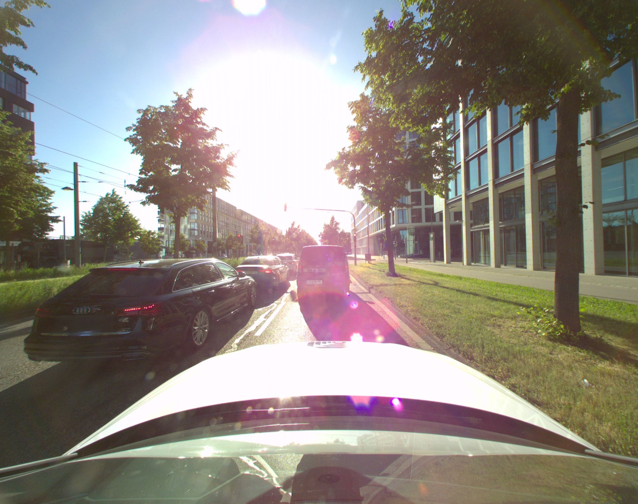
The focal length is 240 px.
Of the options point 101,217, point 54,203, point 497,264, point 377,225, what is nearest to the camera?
point 497,264

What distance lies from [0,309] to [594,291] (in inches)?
683

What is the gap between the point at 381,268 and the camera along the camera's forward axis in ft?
61.3

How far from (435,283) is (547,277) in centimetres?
735

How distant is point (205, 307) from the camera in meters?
4.06

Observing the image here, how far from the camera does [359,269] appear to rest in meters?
17.8

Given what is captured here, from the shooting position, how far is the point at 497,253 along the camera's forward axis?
20359 millimetres

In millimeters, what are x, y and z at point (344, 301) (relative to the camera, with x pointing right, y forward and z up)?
(641, 7365, -1552)

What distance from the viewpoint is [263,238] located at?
69.5 metres

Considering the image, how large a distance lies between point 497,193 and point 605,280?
37.8 feet

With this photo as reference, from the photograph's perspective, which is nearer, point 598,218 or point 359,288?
point 359,288

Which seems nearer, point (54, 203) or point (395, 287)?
point (395, 287)

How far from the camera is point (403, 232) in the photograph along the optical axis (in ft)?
175

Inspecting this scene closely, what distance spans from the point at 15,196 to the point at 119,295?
1993 centimetres

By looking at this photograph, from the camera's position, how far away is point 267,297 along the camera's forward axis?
8183 millimetres

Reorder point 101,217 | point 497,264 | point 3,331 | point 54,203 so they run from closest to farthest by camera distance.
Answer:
point 3,331
point 497,264
point 54,203
point 101,217

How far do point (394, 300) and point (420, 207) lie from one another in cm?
4590

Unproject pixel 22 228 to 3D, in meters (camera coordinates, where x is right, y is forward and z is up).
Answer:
(-32.62, 25.89, 2.37)

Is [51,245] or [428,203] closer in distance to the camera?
[51,245]

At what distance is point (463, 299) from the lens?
6.66 meters

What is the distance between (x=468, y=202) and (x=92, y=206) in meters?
47.6

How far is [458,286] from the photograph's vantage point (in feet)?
30.1

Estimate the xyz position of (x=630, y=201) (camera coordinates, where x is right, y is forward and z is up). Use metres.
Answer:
(16.36, 12.74, 2.57)
